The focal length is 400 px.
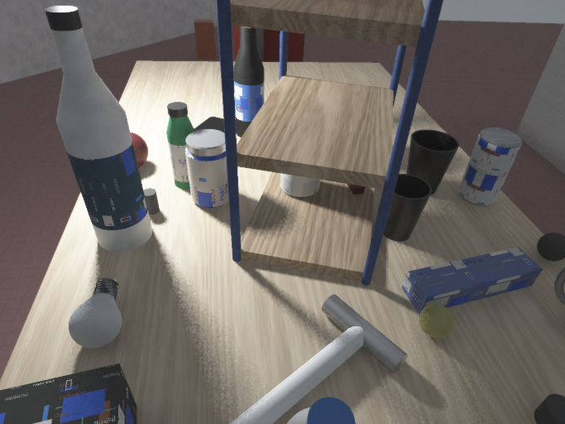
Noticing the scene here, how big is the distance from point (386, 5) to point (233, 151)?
219 millimetres

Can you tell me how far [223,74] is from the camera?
40.4 cm

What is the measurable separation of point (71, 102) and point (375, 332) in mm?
423

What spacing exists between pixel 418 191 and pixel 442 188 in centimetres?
16.1

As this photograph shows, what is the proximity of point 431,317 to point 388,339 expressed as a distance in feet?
0.196

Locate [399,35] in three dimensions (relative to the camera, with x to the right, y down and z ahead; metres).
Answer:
(0.103, -0.155, 0.351)

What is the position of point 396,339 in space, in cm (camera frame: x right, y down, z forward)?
(13.7, 15.3, 47.0)

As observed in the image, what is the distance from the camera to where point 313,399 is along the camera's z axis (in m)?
0.410

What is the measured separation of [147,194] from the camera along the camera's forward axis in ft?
2.042

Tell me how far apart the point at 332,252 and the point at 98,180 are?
12.46 inches

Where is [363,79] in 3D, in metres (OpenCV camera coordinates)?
(0.238, -0.388, 1.170)

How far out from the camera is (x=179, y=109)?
2.031ft

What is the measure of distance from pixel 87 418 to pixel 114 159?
29.1 cm

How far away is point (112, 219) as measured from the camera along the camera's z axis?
1.764 feet

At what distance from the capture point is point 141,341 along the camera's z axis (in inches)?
18.09

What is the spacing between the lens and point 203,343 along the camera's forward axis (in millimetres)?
460

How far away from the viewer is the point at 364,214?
0.633m

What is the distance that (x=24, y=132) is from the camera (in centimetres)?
216.1
